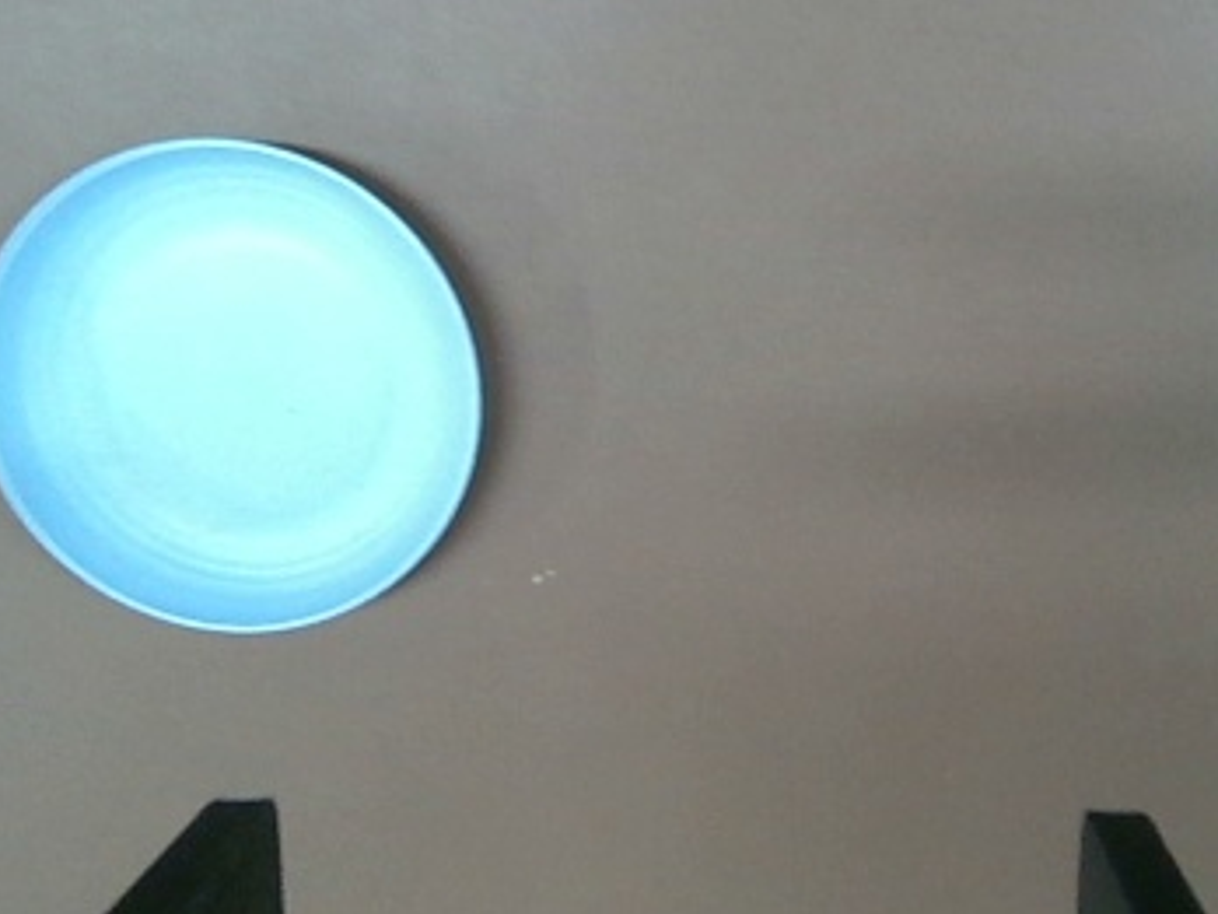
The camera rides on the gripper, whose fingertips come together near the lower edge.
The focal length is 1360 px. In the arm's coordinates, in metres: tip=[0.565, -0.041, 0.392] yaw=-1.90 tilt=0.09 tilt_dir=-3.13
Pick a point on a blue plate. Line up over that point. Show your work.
Blue plate: pixel (229, 386)
Where the gripper would land: (713, 362)
Offset right in the image ≈ -0.196 m
Offset up in the image ≈ -0.005 m
Image right, in the arm's axes = (cos(yaw), sin(yaw)) = (cos(-1.90), sin(-1.90)) = (-0.323, -0.946)
Image up, in the arm's axes = (-sin(yaw), cos(yaw)) = (0.946, -0.323)
Move = offset right × image right + offset up × image up = -0.196 × (-0.323, -0.946) + (-0.005) × (0.946, -0.323) = (0.059, 0.187) m
Goal = tip + move = (0.565, -0.041) + (0.059, 0.187) = (0.624, 0.146) m
Distance to move = √(0.059² + 0.187²) = 0.196 m
Lined up before moving (within 0.02 m)? 0.196 ≥ 0.02, so no
